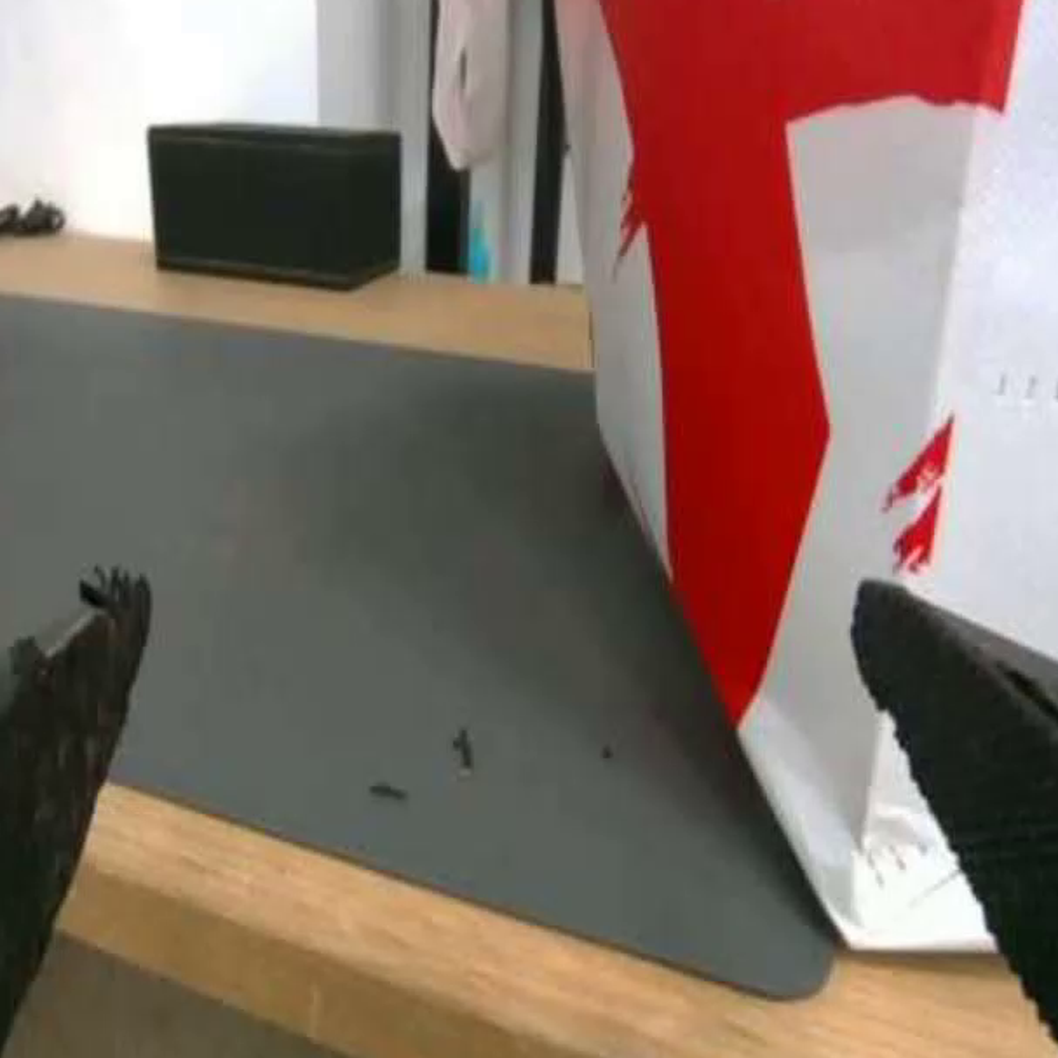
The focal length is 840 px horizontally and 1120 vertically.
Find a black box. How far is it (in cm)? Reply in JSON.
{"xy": [255, 201], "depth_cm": 73.6}
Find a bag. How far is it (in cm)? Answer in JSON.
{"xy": [922, 232], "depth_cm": 15.2}
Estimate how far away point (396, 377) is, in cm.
55.7
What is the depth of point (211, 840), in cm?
22.9
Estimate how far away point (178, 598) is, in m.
0.327
